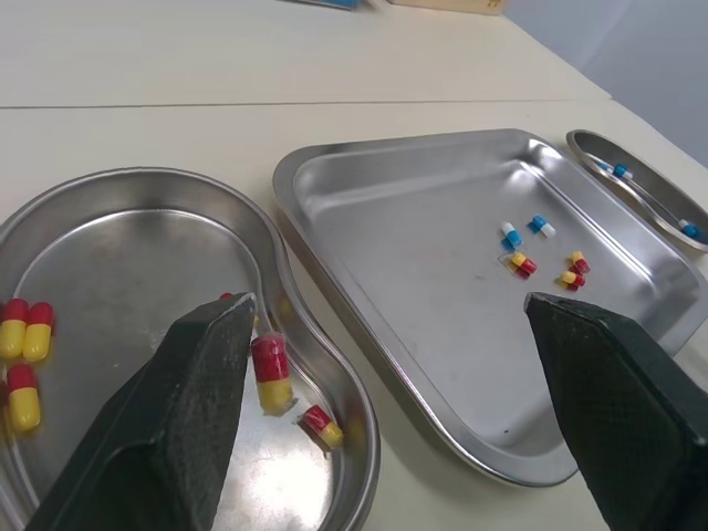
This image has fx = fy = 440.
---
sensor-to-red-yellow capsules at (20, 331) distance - 5.8 inches
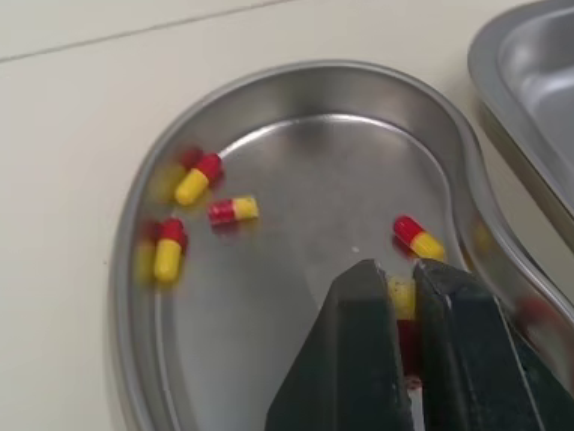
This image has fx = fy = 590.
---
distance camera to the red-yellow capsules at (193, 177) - 8.1 inches
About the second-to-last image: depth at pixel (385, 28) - 20.2 inches
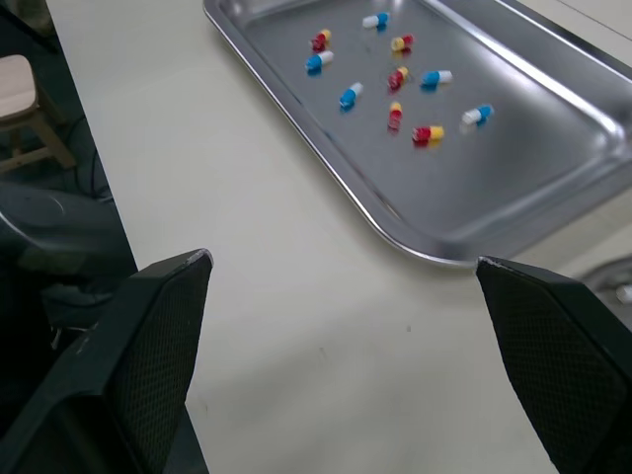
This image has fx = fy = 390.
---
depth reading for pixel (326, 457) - 5.9 inches
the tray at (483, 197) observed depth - 8.6 inches
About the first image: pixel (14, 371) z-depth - 5.6 inches
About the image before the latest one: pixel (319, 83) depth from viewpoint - 8.6 inches
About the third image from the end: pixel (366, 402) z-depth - 6.4 inches
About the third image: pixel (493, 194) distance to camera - 8.6 inches
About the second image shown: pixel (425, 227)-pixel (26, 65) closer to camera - Pixel (425, 227)
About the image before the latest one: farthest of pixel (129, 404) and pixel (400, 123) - Pixel (400, 123)
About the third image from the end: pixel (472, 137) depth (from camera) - 13.8 inches
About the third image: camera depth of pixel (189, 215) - 8.5 inches
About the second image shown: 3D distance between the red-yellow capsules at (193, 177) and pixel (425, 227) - 3.2 inches
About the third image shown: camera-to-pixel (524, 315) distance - 3.2 inches
